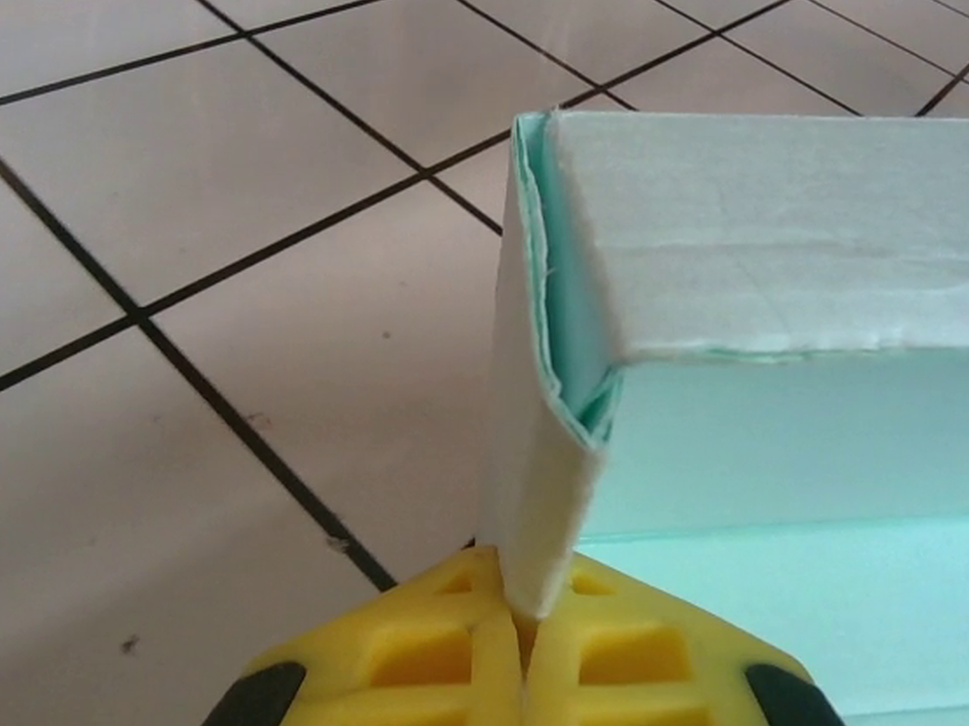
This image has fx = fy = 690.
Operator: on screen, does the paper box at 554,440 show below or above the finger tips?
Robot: above
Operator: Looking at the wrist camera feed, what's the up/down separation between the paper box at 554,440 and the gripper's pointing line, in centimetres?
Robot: up: 3.9
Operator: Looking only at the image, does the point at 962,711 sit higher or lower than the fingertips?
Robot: lower
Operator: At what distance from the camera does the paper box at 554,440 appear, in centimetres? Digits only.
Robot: 5.7
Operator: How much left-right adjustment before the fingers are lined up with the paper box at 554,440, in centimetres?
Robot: right: 0.3
